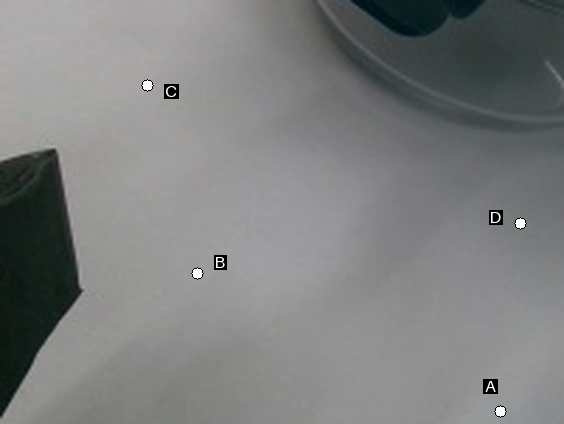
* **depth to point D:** 164 mm
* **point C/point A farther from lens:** point C
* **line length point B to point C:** 59 mm
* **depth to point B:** 141 mm
